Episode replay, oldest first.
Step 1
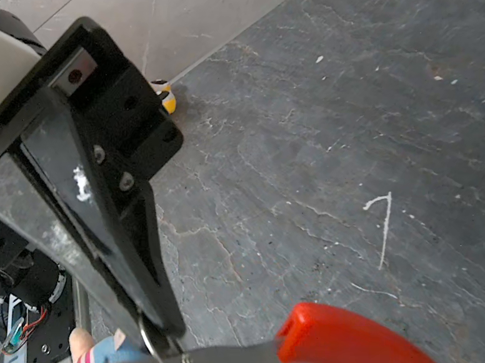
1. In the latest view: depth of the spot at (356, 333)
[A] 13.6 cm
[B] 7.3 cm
A
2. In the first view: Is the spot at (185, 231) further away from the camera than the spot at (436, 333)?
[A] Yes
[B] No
A
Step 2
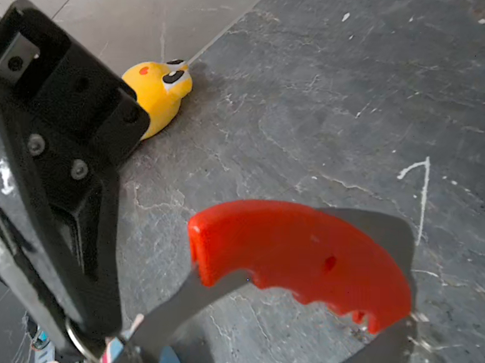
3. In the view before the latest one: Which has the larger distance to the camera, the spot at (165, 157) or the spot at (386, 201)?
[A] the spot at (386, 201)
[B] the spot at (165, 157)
A
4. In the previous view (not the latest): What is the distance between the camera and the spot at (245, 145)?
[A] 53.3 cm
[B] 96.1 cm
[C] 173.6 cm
A
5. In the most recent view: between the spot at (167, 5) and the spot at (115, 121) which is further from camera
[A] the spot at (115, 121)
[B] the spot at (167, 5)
B
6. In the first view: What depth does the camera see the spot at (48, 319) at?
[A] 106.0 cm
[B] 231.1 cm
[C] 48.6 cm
C
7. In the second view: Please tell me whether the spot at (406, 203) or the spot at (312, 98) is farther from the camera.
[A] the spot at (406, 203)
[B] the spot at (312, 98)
B
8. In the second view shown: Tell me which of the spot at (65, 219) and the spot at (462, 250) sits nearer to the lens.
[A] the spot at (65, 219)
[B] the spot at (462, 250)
A
